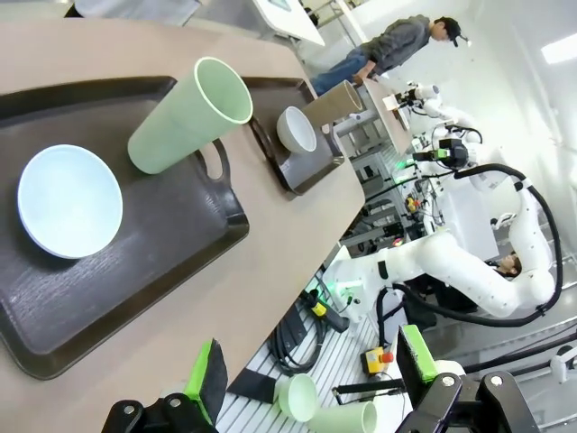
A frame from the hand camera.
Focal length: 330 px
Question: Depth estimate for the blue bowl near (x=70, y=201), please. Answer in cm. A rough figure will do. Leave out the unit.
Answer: 31

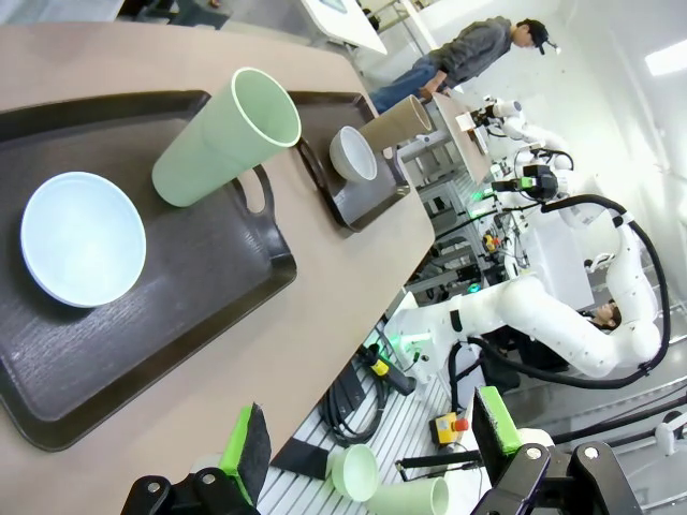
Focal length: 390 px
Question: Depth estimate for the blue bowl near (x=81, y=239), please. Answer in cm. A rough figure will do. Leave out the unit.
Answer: 30

